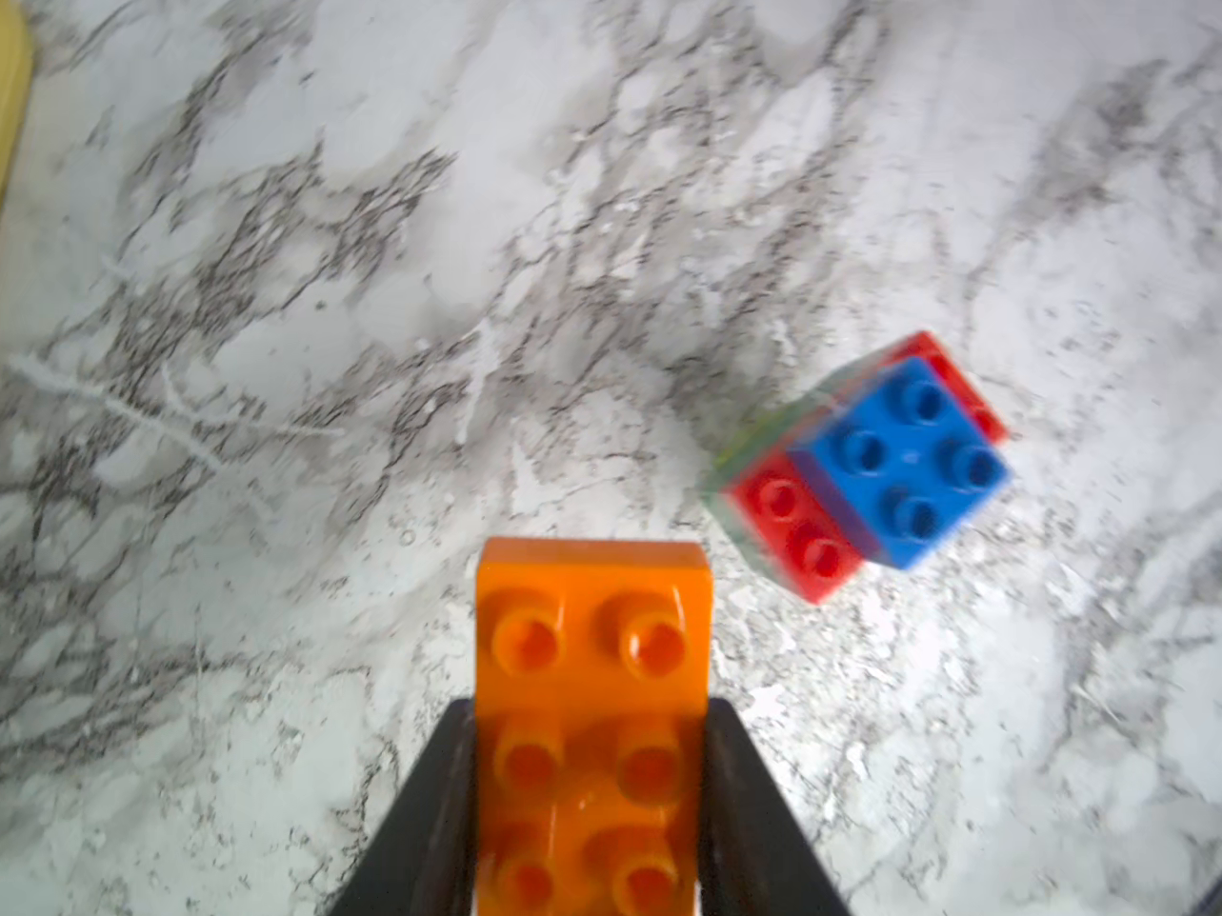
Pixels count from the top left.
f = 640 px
Width-wise, the blue brick comes in at 3 centimetres.
From the lens, the blue brick is about 13 centimetres away.
